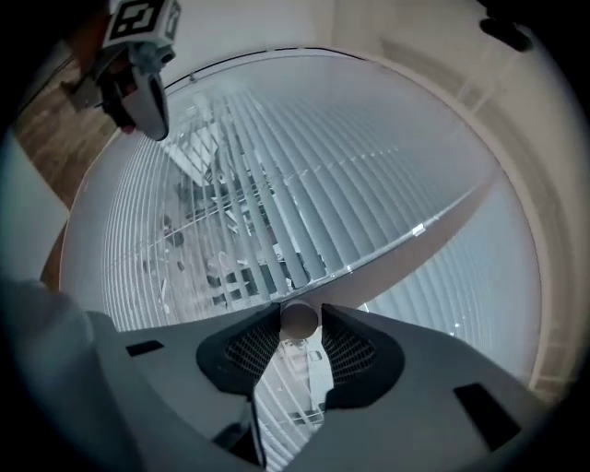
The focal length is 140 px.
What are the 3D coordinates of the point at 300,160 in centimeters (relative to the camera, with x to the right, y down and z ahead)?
(0.6, -11.0, 19.5)

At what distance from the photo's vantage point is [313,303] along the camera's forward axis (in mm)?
118

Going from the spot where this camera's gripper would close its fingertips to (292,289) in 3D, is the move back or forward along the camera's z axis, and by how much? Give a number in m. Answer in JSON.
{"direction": "forward", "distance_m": 0.029}

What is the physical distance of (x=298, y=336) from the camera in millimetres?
104

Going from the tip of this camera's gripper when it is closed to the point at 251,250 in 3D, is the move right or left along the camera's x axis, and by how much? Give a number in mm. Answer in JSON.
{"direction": "left", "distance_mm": 44}

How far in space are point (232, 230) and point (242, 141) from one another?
17.7 centimetres

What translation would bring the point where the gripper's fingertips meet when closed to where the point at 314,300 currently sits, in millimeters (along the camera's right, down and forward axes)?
(24, 7, 13)

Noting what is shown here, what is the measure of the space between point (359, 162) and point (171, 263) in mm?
305

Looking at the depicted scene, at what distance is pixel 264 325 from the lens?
0.271ft

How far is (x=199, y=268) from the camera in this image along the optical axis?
0.479 ft

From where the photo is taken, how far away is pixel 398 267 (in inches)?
4.96

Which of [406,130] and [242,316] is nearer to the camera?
[242,316]

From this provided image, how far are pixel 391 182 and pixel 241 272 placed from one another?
0.788 feet

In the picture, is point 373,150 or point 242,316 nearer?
point 242,316

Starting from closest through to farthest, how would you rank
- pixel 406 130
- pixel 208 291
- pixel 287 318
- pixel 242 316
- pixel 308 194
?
1. pixel 242 316
2. pixel 287 318
3. pixel 208 291
4. pixel 308 194
5. pixel 406 130

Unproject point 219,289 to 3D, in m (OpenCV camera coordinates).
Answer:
(-0.083, 0.060, 0.135)

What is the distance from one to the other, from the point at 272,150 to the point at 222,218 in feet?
0.441

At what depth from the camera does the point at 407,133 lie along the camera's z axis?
223 millimetres

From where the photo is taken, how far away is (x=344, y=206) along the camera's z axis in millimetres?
168

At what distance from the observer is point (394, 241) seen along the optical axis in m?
0.148

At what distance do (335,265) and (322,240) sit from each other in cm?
3.1

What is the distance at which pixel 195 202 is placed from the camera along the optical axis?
0.179 m

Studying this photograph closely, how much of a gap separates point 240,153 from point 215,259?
178 mm

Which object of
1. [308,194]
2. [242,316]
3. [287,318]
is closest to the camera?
[242,316]

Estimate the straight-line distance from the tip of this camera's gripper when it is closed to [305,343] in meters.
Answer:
0.057

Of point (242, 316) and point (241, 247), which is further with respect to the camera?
point (241, 247)

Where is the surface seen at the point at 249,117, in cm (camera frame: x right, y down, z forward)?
(-10.1, -25.3, 24.1)
